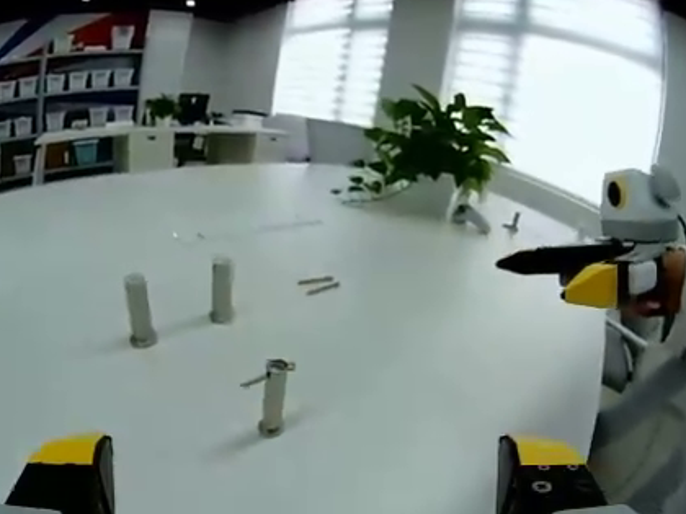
Judge whether point (489, 199) lies more than 70 centimetres away from the camera. Return a boolean. Answer: True
distance camera point (298, 204)
Use centimeters. Answer: 77
Give me the range from the camera to point (218, 67). Use centimeters. Answer: 482
Which would the camera see as farther away: point (342, 113) or point (530, 92)? Answer: point (342, 113)
